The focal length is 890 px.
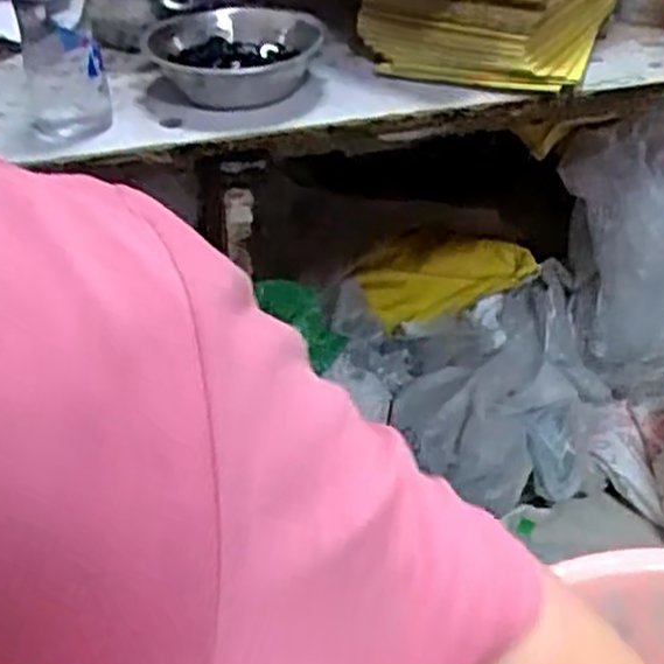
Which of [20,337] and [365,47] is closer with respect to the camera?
[20,337]

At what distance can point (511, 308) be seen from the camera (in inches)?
61.34

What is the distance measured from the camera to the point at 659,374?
4.788 ft

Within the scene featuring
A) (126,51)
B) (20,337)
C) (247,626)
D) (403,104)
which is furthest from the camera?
(126,51)

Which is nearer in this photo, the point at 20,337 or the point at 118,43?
the point at 20,337

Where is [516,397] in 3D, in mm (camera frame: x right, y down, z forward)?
(273, 97, 1316)

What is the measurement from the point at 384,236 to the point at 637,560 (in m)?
1.161

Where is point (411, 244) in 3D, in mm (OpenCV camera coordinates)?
(147, -162, 1650)

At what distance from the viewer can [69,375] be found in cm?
16.4

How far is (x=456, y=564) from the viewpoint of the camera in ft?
0.962

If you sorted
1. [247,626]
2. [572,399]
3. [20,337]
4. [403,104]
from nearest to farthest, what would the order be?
1. [20,337]
2. [247,626]
3. [403,104]
4. [572,399]

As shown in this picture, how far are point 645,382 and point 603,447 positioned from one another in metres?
0.148

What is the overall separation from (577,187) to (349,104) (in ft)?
1.984

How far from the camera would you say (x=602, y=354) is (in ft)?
4.740

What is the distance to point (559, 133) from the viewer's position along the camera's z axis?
5.105 feet

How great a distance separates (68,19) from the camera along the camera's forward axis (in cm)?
82.1

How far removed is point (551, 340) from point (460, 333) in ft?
0.556

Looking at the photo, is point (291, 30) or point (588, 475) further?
point (588, 475)

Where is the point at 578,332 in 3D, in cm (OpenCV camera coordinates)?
(41.8, 0.0, 151.0)

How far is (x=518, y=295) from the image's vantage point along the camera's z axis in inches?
60.79

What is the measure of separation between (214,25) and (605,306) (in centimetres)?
78.0

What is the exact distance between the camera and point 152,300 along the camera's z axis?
0.589 ft
